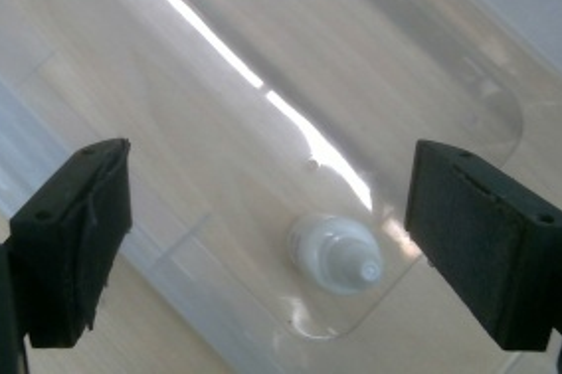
Is the width of the small white bottle at pixel (x=333, y=246) above 10 cm? No.
